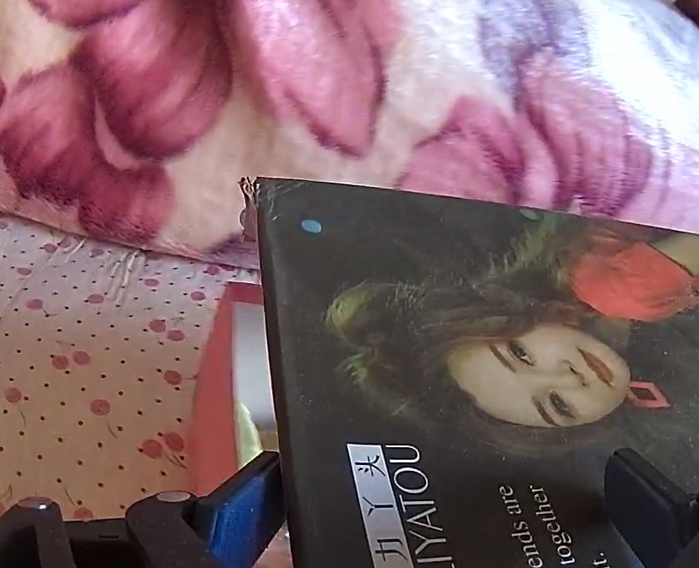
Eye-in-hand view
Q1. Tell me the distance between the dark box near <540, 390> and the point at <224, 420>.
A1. Approx. 14.9 centimeters.

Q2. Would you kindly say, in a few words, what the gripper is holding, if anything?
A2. Nothing appears to be held.

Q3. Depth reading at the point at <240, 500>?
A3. Approx. 10.9 centimeters.

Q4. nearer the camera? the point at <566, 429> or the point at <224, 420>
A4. The point at <566, 429>.

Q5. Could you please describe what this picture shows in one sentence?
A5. A dark, flat item printed with a woman's portrait and some text lies over a pinkish-red item on a pale pink dotted sheet, with a floral plush fabric behind it and dark gripper jaws at the bottom edge.

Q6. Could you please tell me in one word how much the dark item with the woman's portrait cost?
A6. Unknown

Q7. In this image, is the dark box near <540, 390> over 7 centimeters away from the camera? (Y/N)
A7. Y.

